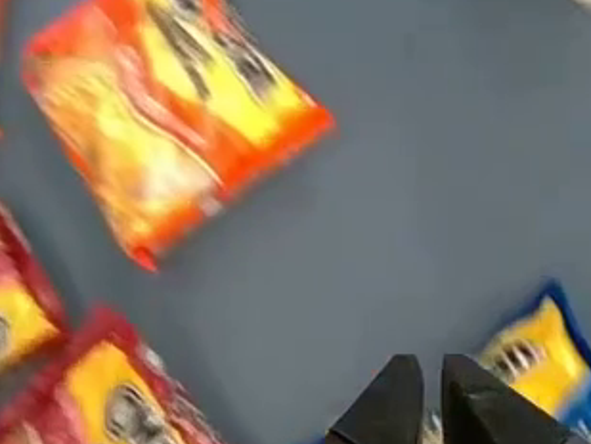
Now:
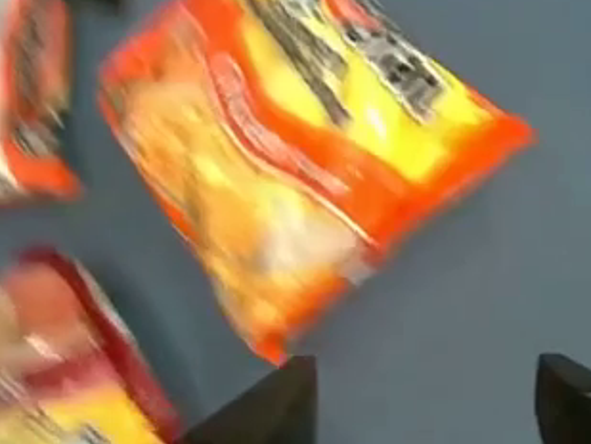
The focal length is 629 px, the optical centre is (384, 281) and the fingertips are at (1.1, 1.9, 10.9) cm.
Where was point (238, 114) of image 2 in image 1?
[132, 87]
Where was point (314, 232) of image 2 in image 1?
[182, 175]
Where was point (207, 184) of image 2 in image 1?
[105, 135]
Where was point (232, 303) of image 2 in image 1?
[116, 221]
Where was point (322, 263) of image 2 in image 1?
[186, 196]
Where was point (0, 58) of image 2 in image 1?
out of view
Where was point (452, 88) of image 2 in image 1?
[283, 84]
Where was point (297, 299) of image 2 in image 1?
[165, 221]
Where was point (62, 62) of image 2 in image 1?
out of view
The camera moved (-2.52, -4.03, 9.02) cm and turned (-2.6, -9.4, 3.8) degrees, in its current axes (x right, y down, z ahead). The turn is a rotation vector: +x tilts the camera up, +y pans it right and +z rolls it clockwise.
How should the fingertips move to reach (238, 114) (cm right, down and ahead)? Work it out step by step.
In image 1: (132, 87)
Lens distortion: small
Corrected for the turn = (132, 87) rotated by (2.6, 9.4, -3.8) degrees = (230, 79)
Parallax in y = 79 - 114 = -35 px
Pixels from centre = 79 - 281 = -202 px
Depth = (focal length * move down - pixels from centre * move ahead) / parallax = (629 * (-4.03) - (-202) * 9.02) / (-35) = (-2534.87 - (-1822.04)) / (-35) = -712.83 / (-35) = 20.4 cm
Right of the camera = (x - centre x) * depth / focal length = (238 - 384) * 20.4 / 629 = -4.7 cm
Down from the camera = (y - centre y) * depth / focal length = (114 - 281) * 20.4 / 629 = -5.4 cm
From the fingertips = (right, down, depth) - fingertips = (-4.7, -5.4, 20.4) - (1.1, 1.9, 10.9) = (-5.8, -7.3, 9.5) cm
If I closed now, would that point be between the fingertips? no
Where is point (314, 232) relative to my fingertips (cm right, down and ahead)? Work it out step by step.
In image 1: (182, 175)
Lens distortion: small
Corrected for the turn = (182, 175) rotated by (2.6, 9.4, -3.8) degrees = (283, 160)
Parallax in y = 160 - 232 = -72 px
Pixels from centre = 160 - 281 = -121 px
Depth = (focal length * move down - pixels from centre * move ahead) / parallax = (629 * (-4.03) - (-121) * 9.02) / (-72) = (-2534.87 - (-1091.42)) / (-72) = -1443.45 / (-72) = 20.0 cm
Right of the camera = (x - centre x) * depth / focal length = (314 - 384) * 20.0 / 629 = -2.2 cm
Down from the camera = (y - centre y) * depth / focal length = (232 - 281) * 20.0 / 629 = -1.6 cm
From the fingertips = (right, down, depth) - fingertips = (-2.2, -1.6, 20.0) - (1.1, 1.9, 10.9) = (-3.3, -3.5, 9.1) cm
If I closed now, would that point be between the fingertips? no
